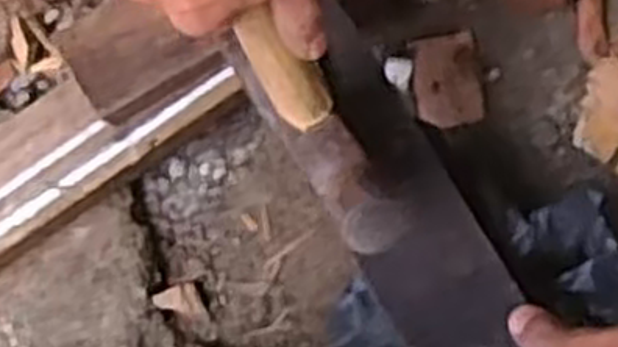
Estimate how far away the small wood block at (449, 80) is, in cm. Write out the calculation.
Endpoints: (450, 33), (449, 129)
Physical span ≈ 6.0 cm
Apparent span = √((450 − 449)² + (129 − 33)²) = 96 px
Focal length ≈ 1160 px
Distance = focal length × physical span / apparent span = 1160 × 6.0 / 96 = 72.5 cm
